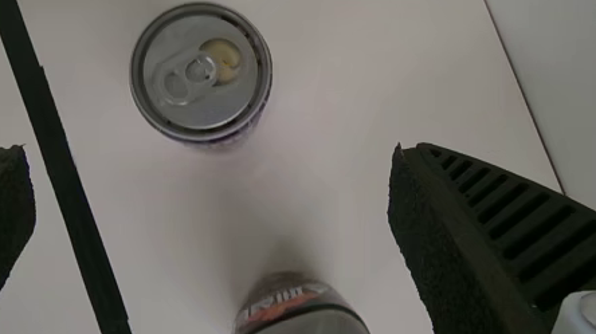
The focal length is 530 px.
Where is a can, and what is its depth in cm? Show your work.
Location: (202, 61)
Edge pixels: (201, 3), (201, 145)
Size in the image = 145 - 3 = 142 px
Physical size ≈ 5.5 cm
Depth = focal length × physical size / size in the image = 530 × 5.5 / 142 = 20.5 cm
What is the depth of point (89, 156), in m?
0.350
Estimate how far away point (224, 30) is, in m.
0.204
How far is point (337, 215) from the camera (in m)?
0.349
